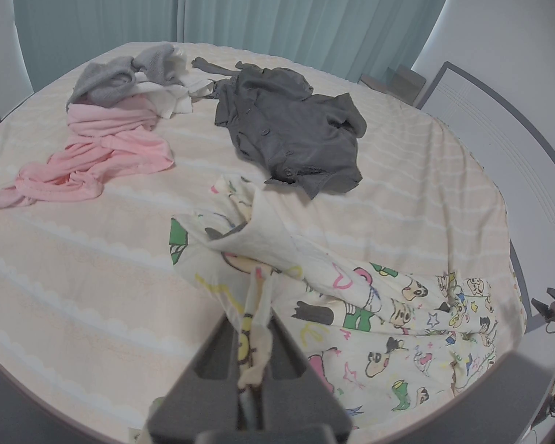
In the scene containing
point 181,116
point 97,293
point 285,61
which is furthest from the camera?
point 285,61

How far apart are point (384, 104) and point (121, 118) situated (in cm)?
109.6

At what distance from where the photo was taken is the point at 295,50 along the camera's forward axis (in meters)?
0.998

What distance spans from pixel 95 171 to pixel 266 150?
0.778ft

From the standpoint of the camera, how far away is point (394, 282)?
20.5 cm

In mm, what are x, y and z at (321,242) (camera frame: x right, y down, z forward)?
(58, 27, 248)

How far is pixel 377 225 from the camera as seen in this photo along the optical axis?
300 millimetres

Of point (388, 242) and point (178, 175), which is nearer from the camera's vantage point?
point (178, 175)

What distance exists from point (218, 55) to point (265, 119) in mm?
715

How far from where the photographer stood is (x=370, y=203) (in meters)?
0.326

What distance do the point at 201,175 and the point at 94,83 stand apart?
22.5 centimetres

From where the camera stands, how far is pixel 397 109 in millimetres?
782

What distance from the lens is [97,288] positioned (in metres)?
0.133

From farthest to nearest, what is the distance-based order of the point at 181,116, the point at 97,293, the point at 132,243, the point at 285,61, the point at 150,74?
the point at 285,61 > the point at 181,116 > the point at 150,74 > the point at 132,243 > the point at 97,293

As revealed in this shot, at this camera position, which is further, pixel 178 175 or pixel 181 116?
pixel 181 116

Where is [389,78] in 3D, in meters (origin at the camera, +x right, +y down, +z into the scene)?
(0.970, -1.145, 1.202)

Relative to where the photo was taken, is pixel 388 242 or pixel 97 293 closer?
pixel 97 293

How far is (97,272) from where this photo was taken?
14.0 cm

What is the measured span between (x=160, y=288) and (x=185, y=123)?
0.988 ft

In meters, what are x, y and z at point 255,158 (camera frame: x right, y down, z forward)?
(-0.030, -0.091, 0.262)

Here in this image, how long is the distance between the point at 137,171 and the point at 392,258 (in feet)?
1.298

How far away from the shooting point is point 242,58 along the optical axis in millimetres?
651

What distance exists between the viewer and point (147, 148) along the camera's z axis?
8.63 inches
